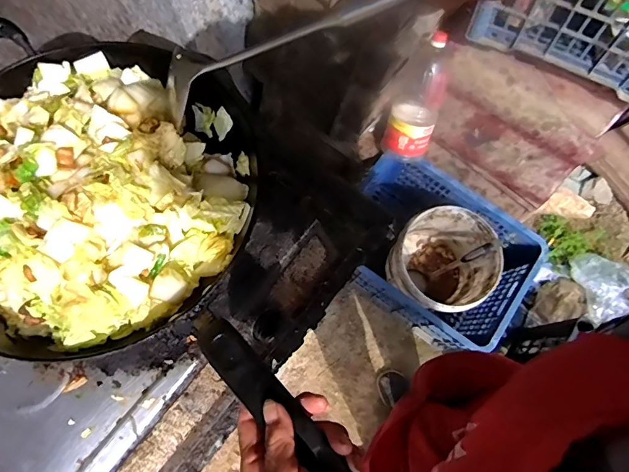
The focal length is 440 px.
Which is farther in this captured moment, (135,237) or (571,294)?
(571,294)

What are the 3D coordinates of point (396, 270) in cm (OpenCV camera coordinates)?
(20.8, 8.8, 111.6)

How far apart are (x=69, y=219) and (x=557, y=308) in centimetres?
141.3

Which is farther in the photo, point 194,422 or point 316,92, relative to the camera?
point 316,92

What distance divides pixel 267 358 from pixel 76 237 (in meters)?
0.320

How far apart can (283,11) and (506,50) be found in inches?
20.46

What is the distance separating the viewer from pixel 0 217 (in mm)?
427

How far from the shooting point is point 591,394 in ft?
0.814

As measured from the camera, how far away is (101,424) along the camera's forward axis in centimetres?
50.0

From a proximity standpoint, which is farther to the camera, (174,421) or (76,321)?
(174,421)

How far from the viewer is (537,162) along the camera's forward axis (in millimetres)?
1048

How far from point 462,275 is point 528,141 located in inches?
17.19

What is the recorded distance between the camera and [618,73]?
0.854 meters

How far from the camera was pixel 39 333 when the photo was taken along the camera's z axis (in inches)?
16.42

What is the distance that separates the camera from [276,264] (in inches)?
21.96

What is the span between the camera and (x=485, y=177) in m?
1.160

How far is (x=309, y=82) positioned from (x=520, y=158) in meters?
0.554

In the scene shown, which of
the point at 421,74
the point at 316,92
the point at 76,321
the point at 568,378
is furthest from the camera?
the point at 316,92

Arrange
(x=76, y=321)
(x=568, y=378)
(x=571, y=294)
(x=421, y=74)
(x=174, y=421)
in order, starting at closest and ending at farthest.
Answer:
(x=568, y=378) → (x=76, y=321) → (x=174, y=421) → (x=421, y=74) → (x=571, y=294)

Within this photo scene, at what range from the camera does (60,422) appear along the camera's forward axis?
498 millimetres

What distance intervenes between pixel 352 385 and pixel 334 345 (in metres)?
0.126

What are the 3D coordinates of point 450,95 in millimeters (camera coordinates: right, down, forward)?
(332, -343, 1080)

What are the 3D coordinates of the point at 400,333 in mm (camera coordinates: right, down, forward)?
(260, 293, 1328)
